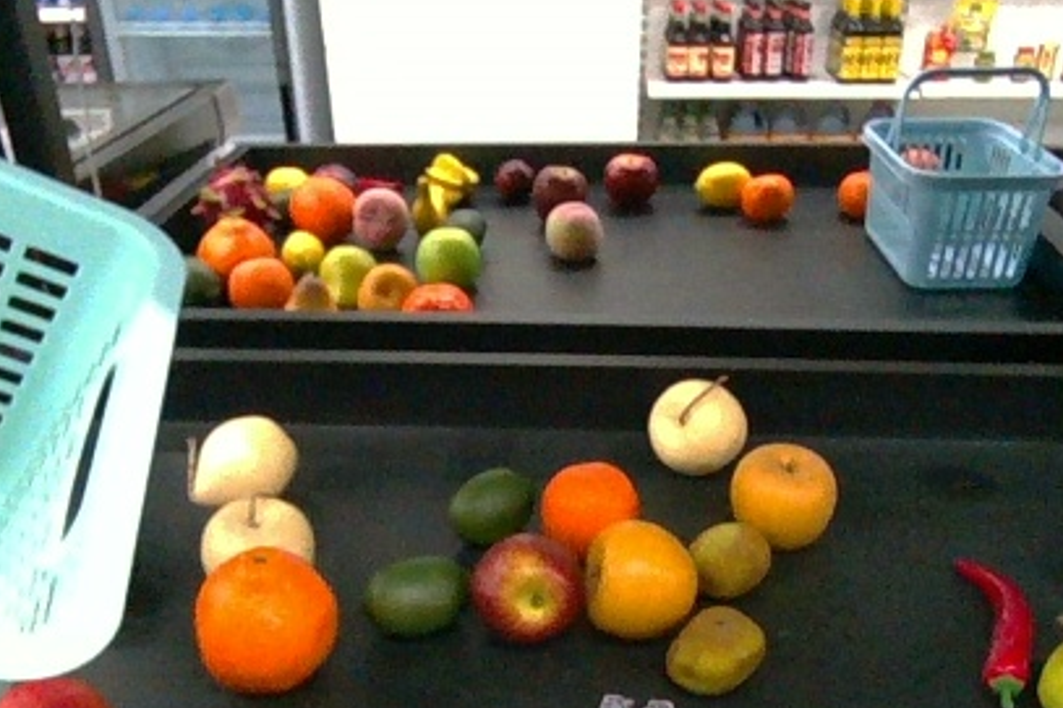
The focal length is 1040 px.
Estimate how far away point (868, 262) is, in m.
1.62
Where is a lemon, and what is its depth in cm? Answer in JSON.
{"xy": [719, 184], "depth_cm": 187.2}
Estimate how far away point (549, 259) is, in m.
1.64
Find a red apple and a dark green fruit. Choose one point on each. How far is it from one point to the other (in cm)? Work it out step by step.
Red apple: pixel (528, 581), depth ≈ 73.9 cm
Dark green fruit: pixel (413, 596), depth ≈ 75.5 cm
Gap across the image ≈ 8.4 cm
Depth gap = 75.5 − 73.9 = 1.6 cm
Total distance = √(gap across the image² + depth gap²) = √(8.4² + 1.6²) = 8.6 cm
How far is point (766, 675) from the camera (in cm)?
74.0
